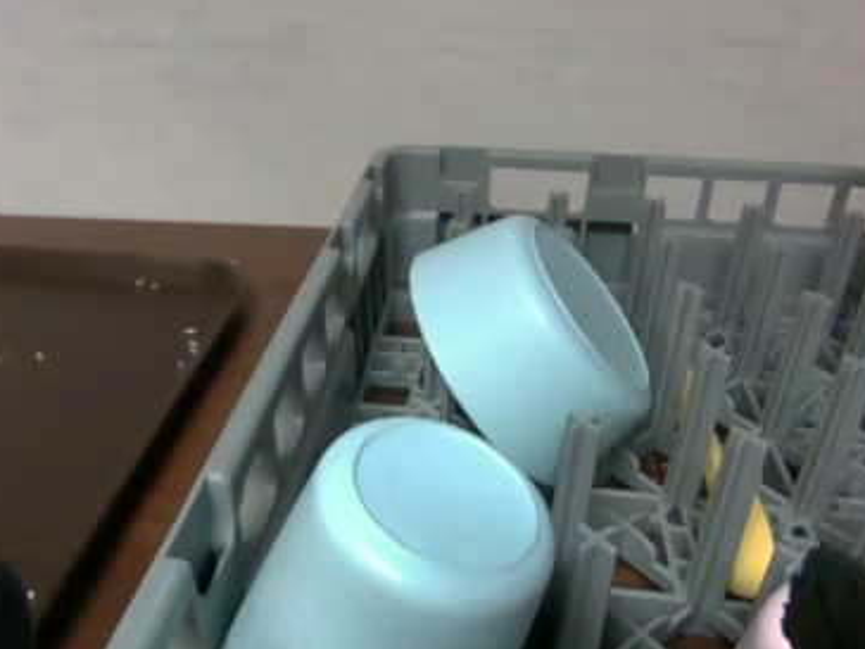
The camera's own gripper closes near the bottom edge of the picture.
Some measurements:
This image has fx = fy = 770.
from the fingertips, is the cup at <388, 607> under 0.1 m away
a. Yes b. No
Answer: a
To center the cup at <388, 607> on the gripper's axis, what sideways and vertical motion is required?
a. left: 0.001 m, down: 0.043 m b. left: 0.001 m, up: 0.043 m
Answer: a
